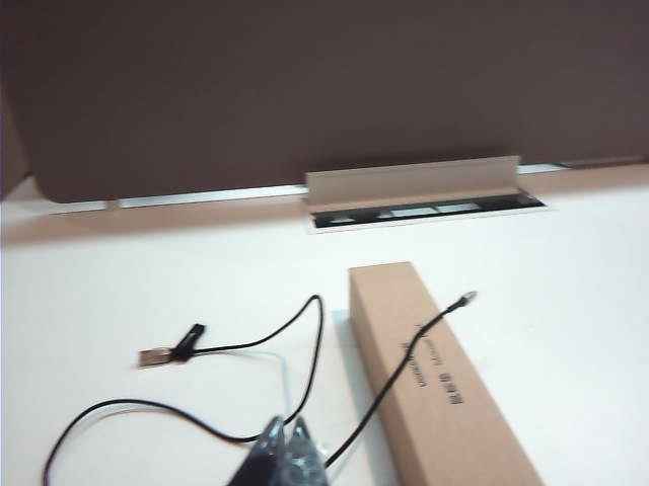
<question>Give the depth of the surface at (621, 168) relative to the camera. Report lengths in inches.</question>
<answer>34.9 in.</answer>
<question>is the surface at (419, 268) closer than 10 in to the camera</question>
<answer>No.</answer>
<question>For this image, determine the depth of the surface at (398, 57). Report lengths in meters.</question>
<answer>0.705 m.</answer>
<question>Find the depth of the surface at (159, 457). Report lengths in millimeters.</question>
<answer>355 mm.</answer>
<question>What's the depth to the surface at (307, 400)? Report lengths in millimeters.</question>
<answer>402 mm.</answer>
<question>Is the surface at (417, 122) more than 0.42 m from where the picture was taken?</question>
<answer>Yes.</answer>
